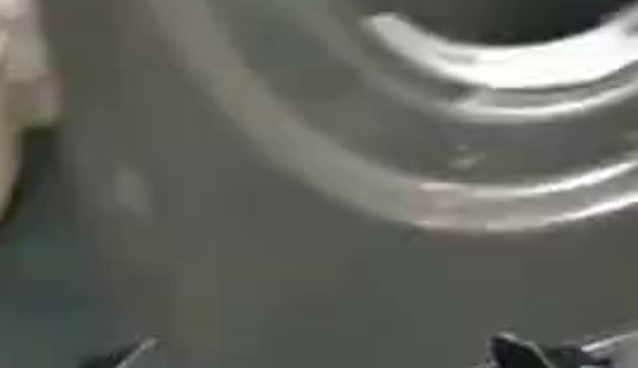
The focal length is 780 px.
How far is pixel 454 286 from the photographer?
0.574 m

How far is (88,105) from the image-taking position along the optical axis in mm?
415

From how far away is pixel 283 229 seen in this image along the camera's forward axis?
0.501m

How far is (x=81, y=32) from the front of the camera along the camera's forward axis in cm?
38.8

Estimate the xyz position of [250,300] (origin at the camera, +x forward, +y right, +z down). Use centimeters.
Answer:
(53.0, -4.7, 7.8)

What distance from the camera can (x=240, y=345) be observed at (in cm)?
55.2

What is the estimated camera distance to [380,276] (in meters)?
0.548

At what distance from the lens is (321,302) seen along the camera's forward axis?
1.799ft

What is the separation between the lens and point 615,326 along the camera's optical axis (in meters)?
0.651

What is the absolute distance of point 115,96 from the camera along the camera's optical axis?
0.414 m

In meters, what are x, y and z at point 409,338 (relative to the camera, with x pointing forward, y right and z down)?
(0.593, 0.067, 0.115)

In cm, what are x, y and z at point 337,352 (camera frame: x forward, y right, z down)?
(58.2, 1.3, 12.4)
